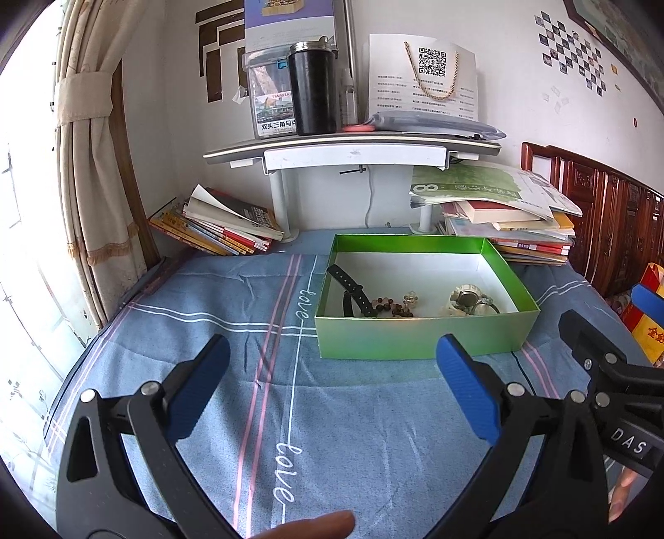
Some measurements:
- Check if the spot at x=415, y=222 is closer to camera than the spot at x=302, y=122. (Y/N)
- N
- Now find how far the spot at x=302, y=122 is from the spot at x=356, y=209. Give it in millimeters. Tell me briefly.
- A string stretched from the spot at x=356, y=209 to the spot at x=302, y=122 would measure 327 millimeters.
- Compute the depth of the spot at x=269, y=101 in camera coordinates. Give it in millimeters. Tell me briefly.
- Along the camera's viewing axis, the spot at x=269, y=101 is 379 millimeters out.
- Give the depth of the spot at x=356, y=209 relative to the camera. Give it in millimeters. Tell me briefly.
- The spot at x=356, y=209 sits 643 millimeters from the camera.
